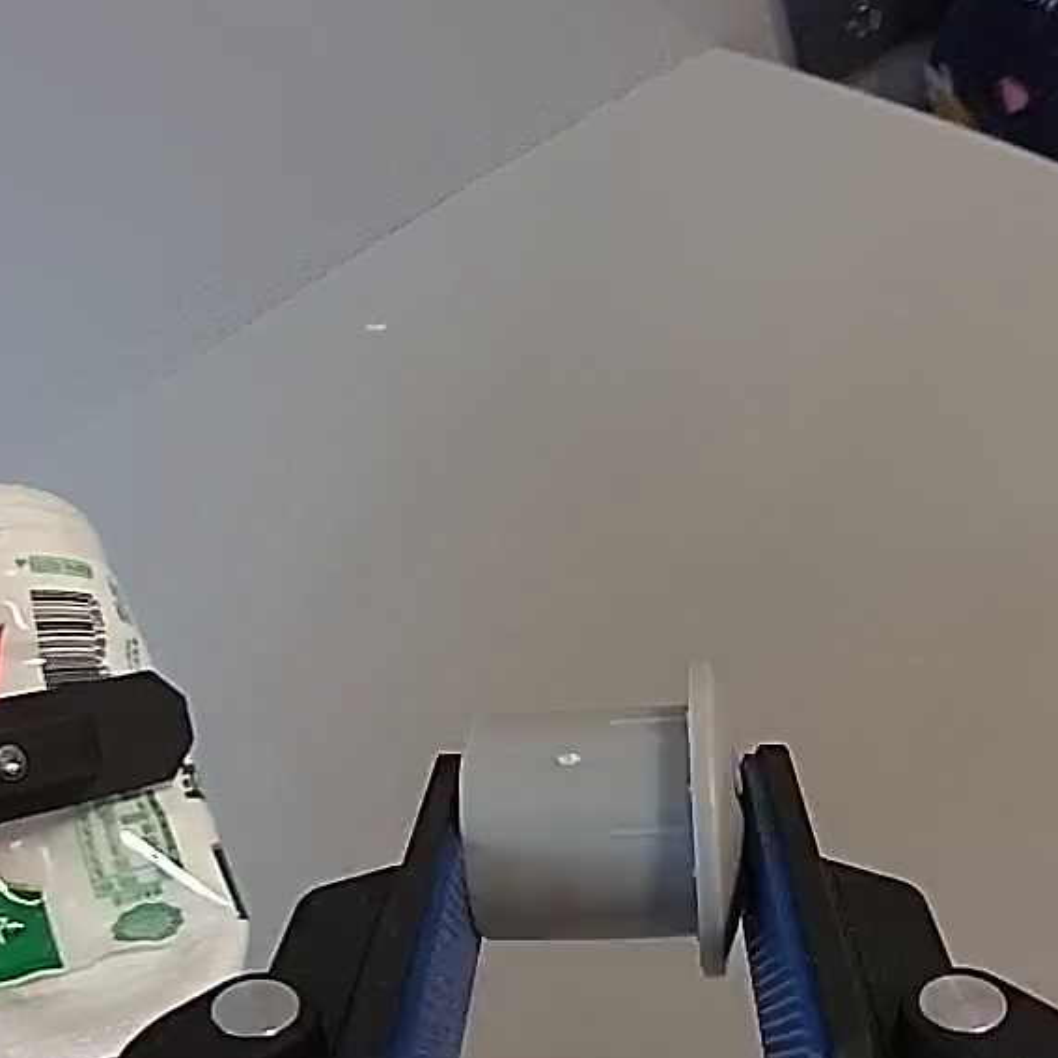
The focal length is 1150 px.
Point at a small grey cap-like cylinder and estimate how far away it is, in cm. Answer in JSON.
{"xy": [573, 812], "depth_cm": 10.7}
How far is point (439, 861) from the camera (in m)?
0.099
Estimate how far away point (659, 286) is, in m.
0.391
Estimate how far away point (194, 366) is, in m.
0.454
